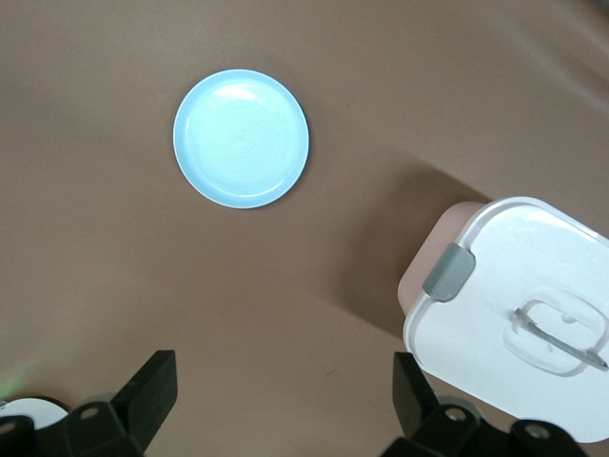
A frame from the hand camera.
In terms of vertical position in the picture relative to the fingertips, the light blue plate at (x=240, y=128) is further up.
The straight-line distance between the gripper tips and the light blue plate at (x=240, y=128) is 414 mm.
